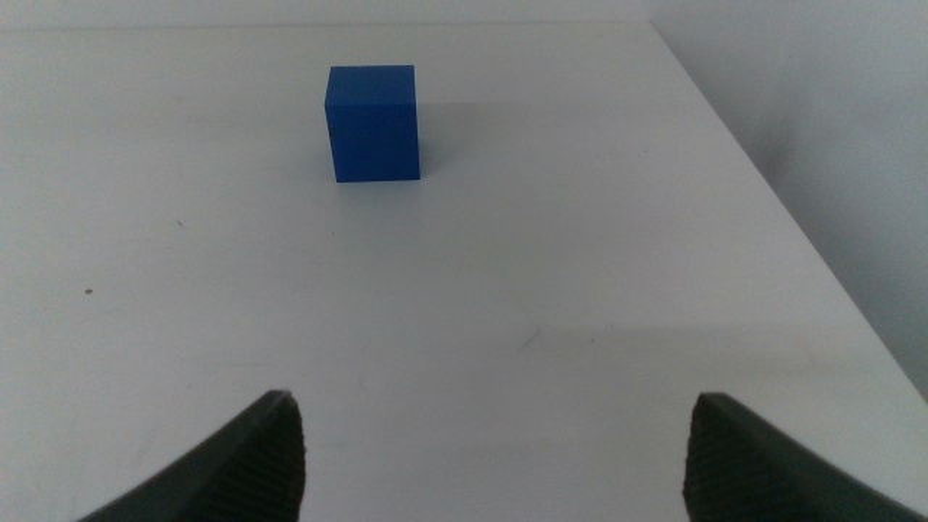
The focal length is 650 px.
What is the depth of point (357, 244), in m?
0.35
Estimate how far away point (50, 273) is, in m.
0.33
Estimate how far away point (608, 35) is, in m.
0.58
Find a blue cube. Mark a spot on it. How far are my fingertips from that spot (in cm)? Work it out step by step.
Where the fingertips would meet: pixel (494, 441), depth ≈ 11.9 cm
Blue cube: pixel (373, 122), depth ≈ 36.9 cm
Forward = object depth - fingertip depth = 36.9 - 11.9 = 25.0 cm
Right of the fingertips ≈ -5.3 cm
Down from the fingertips ≈ -11.2 cm
Straight-line distance = √(forward² + right² + down²) = √(25.0² + (-5.3)² + (-11.2)²) = 27.9 cm
